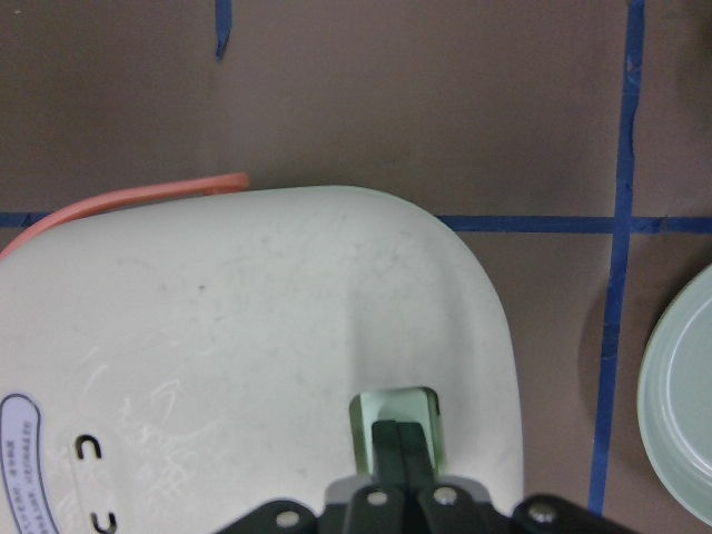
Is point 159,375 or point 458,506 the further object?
point 159,375

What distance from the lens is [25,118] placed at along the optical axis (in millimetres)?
333

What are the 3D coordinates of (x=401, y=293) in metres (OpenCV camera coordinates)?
(0.011, 0.008, 0.147)

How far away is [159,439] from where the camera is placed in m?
0.153

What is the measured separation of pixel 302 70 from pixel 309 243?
20.4 cm

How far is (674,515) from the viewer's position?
343 millimetres

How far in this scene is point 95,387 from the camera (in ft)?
0.501

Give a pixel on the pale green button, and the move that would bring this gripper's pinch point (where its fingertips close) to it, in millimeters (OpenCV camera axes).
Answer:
(396,404), offset (-1, -19, -11)

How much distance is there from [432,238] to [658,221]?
8.93 inches

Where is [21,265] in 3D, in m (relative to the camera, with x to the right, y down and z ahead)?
(-0.106, 0.001, 0.160)

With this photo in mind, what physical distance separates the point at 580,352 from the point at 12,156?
1.287 ft

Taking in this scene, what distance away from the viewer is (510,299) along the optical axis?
32.8cm

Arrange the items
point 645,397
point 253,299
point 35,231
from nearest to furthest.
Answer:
point 253,299 < point 35,231 < point 645,397

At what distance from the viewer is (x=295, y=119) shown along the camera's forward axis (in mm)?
321

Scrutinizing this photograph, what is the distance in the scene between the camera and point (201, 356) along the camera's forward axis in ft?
0.489

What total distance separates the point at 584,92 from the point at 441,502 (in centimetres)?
27.3

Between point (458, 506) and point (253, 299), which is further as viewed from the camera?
point (253, 299)

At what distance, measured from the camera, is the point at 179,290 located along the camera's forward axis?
0.490ft
